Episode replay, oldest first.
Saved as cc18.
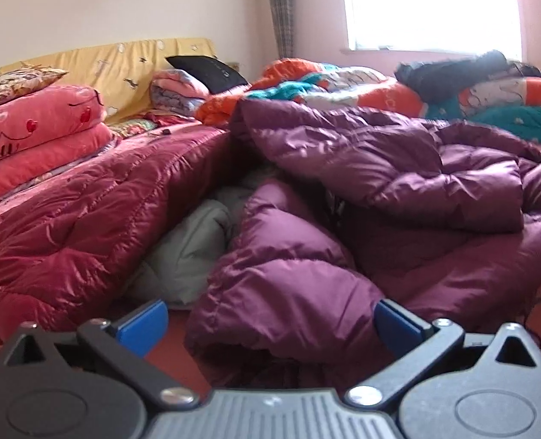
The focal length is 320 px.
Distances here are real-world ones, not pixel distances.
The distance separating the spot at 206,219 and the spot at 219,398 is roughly 0.22 metres.
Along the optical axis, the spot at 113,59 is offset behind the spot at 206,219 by 1.13 metres.
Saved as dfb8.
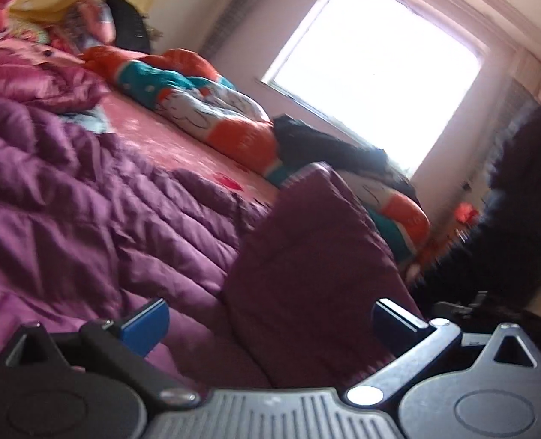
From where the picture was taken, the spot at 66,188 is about 0.17 metres away.
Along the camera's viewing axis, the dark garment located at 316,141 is 0.94 metres out.
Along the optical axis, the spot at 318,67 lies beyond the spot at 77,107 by 1.90 metres.
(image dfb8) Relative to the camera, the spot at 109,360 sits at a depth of 0.07 metres.
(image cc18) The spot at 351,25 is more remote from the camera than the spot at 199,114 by 0.80 metres.
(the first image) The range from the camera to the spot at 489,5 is 1.45 metres.
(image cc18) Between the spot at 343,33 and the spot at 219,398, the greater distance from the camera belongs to the spot at 343,33.
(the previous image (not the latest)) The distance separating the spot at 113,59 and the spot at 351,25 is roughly 1.73 metres.
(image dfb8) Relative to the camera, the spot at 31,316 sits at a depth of 0.10 metres.
